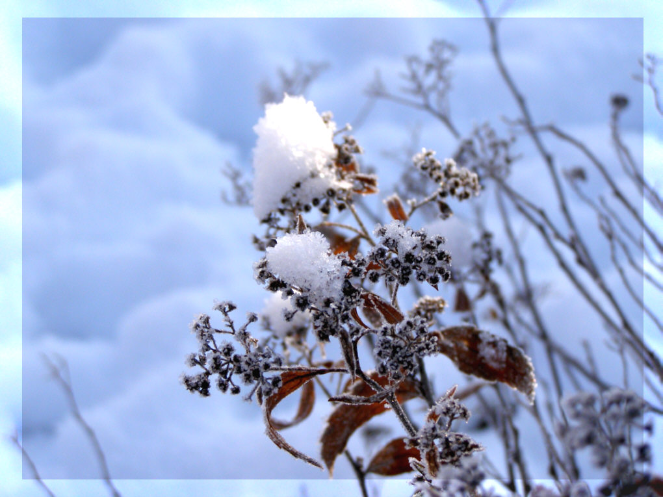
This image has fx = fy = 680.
est. length of the snow cap on flower at (x=291, y=155)	41 millimeters
line length the brown leaf at (x=488, y=358) to the snow cap on flower at (x=291, y=155)	89 millimeters
breadth of the snow cap on flower at (x=291, y=155)	25 millimeters
the flower cluster at (x=231, y=358) - width	25 millimeters
